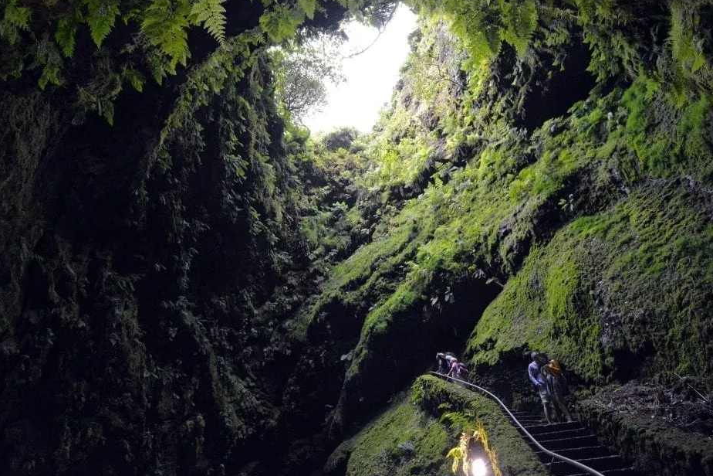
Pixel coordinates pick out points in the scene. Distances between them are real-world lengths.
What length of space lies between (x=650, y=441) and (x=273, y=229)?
34.5 ft

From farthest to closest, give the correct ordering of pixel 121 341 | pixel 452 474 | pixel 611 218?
pixel 121 341
pixel 611 218
pixel 452 474

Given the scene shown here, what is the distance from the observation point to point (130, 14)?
367 cm

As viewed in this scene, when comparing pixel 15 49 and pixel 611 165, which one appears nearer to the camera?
pixel 15 49

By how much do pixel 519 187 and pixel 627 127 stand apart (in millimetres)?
2203

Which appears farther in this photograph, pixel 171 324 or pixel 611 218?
pixel 171 324

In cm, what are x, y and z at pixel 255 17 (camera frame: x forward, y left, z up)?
(643, 142, 309)

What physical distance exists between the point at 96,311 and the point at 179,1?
24.1 feet

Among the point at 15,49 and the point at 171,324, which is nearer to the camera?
the point at 15,49

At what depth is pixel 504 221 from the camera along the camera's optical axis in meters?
9.22

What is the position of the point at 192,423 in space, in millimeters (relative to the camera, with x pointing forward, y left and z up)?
(9288, 3383, -3818)

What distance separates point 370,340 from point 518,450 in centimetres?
488

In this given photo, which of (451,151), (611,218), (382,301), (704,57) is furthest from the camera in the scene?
(451,151)

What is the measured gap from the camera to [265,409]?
10.6 m

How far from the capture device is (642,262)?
239 inches

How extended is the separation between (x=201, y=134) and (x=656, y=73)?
30.1 feet

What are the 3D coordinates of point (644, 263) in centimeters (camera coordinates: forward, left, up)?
(603, -383, -34)

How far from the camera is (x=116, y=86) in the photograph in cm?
682

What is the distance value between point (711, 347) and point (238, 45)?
295 inches

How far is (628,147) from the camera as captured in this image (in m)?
7.44

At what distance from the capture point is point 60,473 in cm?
767

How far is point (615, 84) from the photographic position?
8598mm

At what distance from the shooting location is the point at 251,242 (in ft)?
40.6
